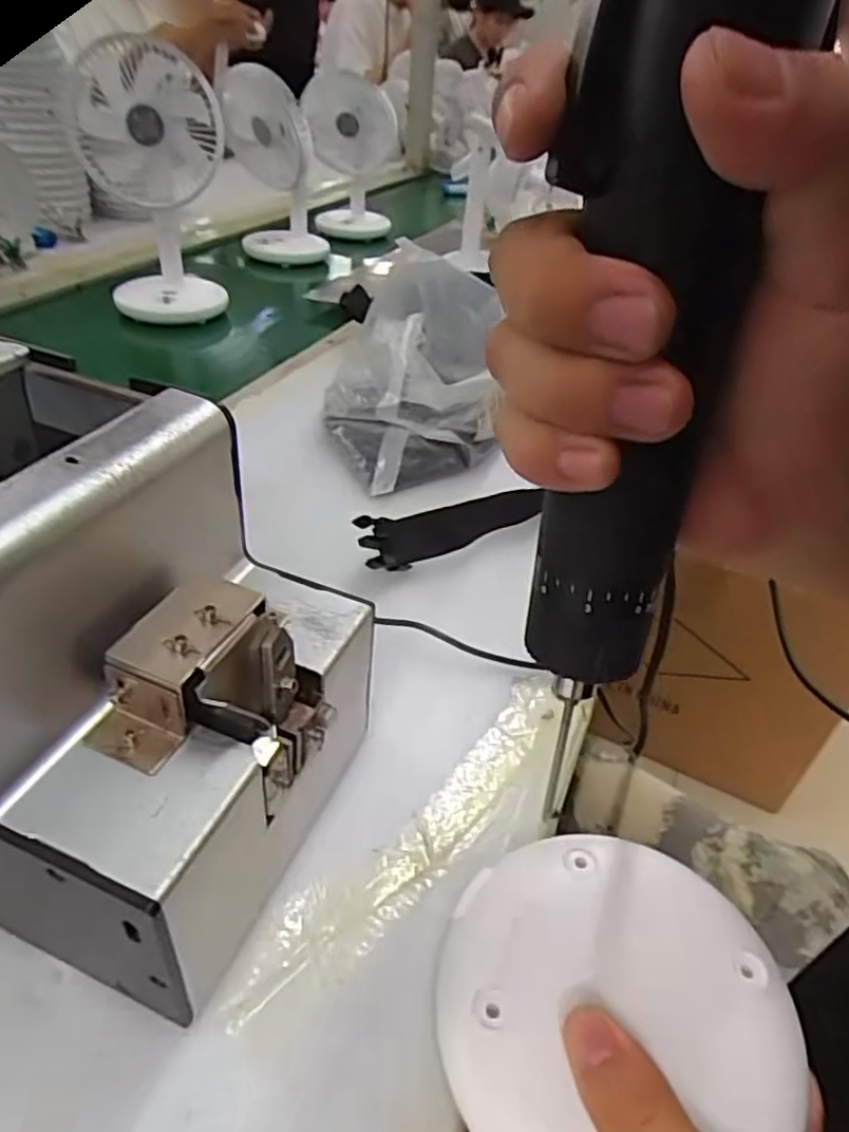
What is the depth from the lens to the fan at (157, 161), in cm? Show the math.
Edges: (142, 33), (152, 325)
True span across the line of sight ≈ 28.2 cm
Span in pixels = √((152 - 142)² + (325 - 33)²) = 292 px
Focal length ≈ 700 px
Depth = focal length × true span / span in pixels = 700 × 28.2 / 292 = 67.6 cm
